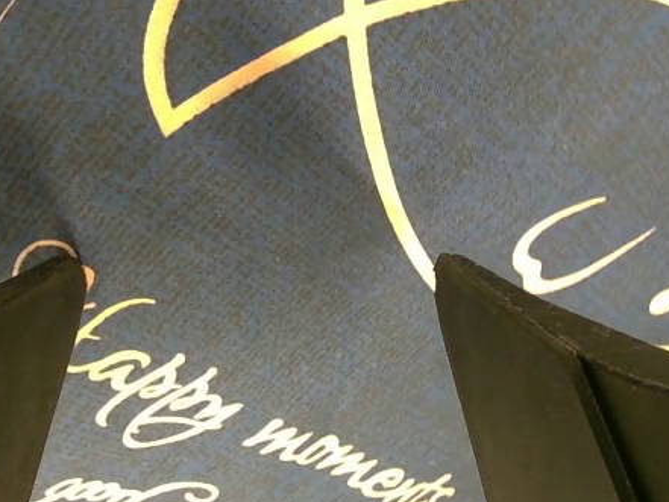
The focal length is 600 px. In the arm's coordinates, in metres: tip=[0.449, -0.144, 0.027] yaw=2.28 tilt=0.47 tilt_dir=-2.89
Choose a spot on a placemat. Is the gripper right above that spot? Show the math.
Placemat: pixel (290, 132)
Spot straight below the gripper: (247, 243)
Error right in the picture ≈ 0.011 m
Error up in the picture ≈ 0.031 m
Picture right, in the arm's axes = (cos(yaw), sin(yaw)) = (cos(2.28), sin(2.28)) = (-0.651, 0.759)
Picture up, in the arm's axes = (-sin(yaw), cos(yaw)) = (-0.759, -0.651)
Move = error right × picture right + error up × picture up = 0.011 × (-0.651, 0.759) + 0.031 × (-0.759, -0.651) = (-0.031, -0.012) m
Target = tip + move = (0.449, -0.144) + (-0.031, -0.012) = (0.418, -0.156) m
Length of the move = √((-0.031)² + (-0.012)²) = 0.033 m
Lined up (within 0.02 m)? 0.033 ≥ 0.02, so no
